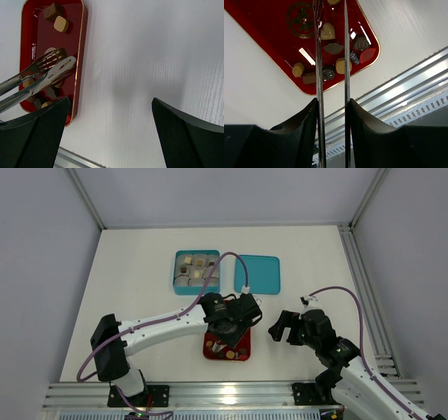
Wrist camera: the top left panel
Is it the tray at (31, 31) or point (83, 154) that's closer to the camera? point (83, 154)
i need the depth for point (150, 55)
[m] ~0.195 m
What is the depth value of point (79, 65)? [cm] ~24.2 cm
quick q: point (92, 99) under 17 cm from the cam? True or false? false
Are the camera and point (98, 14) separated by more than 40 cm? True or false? false
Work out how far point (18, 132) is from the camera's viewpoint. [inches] ~2.8 in
